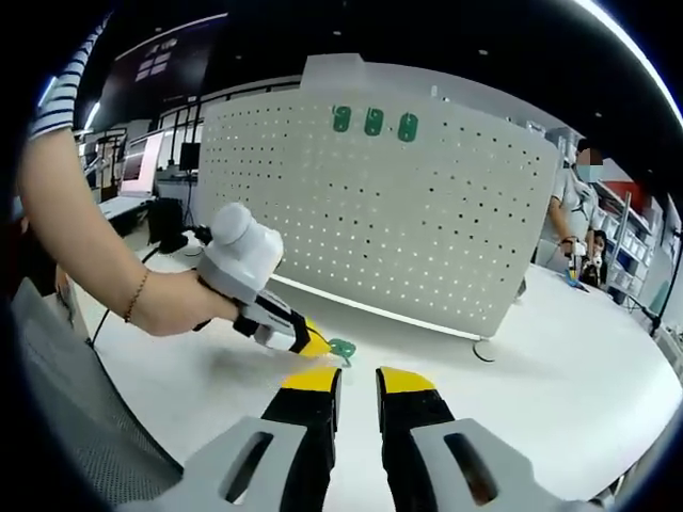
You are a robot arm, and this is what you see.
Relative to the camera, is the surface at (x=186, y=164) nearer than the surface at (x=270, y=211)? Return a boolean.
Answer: False
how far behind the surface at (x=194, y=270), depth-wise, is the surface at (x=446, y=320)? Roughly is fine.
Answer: 18 cm farther.
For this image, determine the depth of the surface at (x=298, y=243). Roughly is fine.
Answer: Maybe 40 cm.
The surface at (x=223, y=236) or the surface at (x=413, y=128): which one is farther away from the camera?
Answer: That would be the surface at (x=413, y=128).
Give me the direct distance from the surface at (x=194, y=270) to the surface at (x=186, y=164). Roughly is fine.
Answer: approx 295 cm
